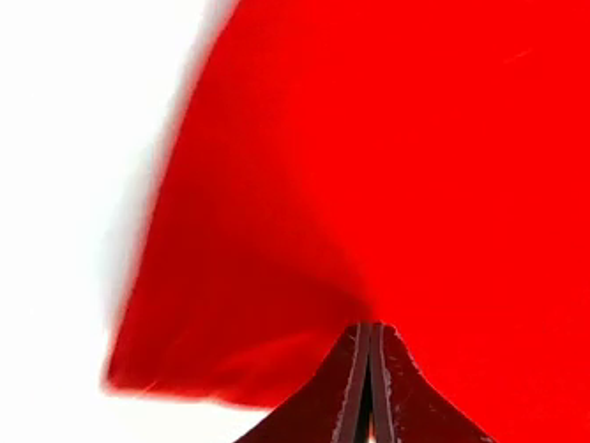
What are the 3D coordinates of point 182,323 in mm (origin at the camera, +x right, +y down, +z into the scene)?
(-23, 21, 147)

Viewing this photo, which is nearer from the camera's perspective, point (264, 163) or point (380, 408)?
point (380, 408)

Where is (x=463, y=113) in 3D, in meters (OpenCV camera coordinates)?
(0.036, -0.023, 0.146)

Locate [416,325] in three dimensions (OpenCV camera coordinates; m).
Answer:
(0.028, 0.024, 0.158)

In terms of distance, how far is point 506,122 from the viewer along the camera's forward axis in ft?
0.486

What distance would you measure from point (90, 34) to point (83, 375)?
67mm

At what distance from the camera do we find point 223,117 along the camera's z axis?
0.138 metres

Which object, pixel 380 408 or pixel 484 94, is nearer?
pixel 380 408

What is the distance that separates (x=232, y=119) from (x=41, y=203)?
0.039 meters

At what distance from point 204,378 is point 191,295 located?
0.019m

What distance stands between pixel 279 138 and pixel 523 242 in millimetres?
62

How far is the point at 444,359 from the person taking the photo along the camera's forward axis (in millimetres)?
161

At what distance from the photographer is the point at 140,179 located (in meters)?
0.138

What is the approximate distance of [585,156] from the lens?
0.502 feet

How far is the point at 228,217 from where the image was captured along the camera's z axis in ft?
0.470

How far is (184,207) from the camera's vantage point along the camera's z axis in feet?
0.462

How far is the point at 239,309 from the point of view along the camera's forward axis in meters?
0.149

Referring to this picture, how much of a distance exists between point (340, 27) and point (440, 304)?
2.57 inches

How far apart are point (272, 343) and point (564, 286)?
0.234 ft

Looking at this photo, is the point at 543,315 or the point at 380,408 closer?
the point at 380,408

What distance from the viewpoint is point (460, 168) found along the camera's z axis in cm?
14.9
